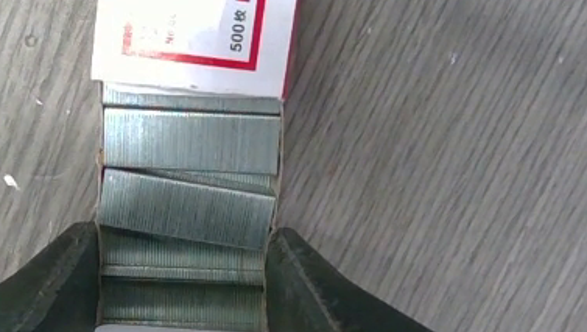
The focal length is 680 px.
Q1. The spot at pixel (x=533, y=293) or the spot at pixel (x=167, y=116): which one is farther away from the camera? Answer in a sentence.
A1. The spot at pixel (x=533, y=293) is further away.

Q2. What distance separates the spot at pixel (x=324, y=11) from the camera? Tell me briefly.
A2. 5.7 inches.

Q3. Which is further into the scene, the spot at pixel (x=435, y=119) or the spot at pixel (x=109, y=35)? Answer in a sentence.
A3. The spot at pixel (x=435, y=119) is further away.

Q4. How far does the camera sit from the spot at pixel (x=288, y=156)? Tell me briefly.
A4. About 5.9 inches.

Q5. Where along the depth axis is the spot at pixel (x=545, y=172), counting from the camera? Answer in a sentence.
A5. The spot at pixel (x=545, y=172) sits about 6.2 inches away.

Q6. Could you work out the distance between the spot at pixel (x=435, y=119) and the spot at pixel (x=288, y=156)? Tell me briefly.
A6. Estimated: 1.3 inches.

